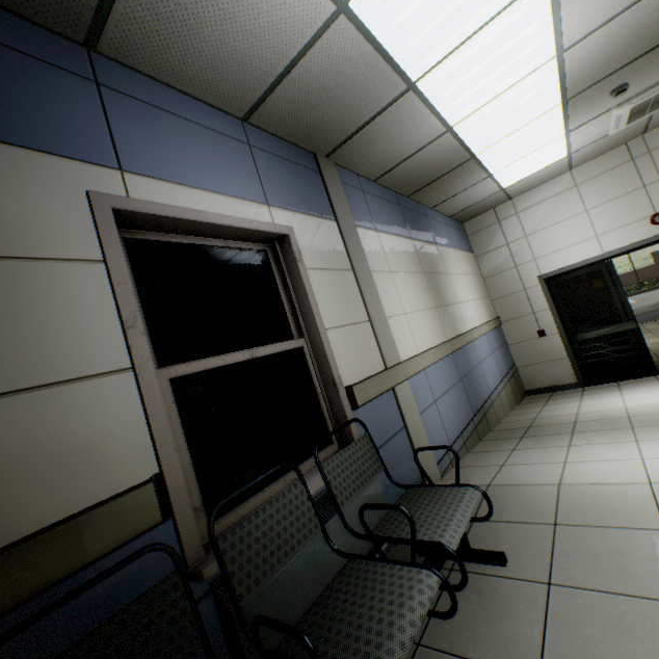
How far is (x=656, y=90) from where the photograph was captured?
4.01 m

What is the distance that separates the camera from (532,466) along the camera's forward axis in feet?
9.58

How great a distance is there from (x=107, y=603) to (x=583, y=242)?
776cm

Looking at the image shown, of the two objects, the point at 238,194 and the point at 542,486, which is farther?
the point at 542,486

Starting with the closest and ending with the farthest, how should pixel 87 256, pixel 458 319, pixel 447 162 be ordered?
pixel 87 256 < pixel 447 162 < pixel 458 319

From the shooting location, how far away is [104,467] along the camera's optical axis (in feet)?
4.17

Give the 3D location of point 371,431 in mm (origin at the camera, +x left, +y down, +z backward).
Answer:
(-332, 797, -2597)

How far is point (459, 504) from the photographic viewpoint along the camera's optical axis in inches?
67.6

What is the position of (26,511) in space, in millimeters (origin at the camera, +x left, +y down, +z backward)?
(984, 593, -1082)

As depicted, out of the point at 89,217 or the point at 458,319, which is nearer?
the point at 89,217

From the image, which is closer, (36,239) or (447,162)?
(36,239)

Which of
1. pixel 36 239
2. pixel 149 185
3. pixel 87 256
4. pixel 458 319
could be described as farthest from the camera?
pixel 458 319

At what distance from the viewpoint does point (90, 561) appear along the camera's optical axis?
112 cm

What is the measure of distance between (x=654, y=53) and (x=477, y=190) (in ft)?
7.86

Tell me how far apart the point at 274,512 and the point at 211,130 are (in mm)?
2373

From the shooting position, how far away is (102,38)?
1.70 meters

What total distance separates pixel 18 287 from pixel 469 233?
757 centimetres

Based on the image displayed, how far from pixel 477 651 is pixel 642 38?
4909 millimetres

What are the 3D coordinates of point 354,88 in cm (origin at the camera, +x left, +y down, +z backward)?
(-20, -185, -255)

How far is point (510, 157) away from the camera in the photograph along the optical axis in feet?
15.4

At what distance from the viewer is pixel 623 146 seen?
5.62 metres

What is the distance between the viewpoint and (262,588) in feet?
4.77

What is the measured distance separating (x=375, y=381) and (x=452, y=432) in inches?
61.1
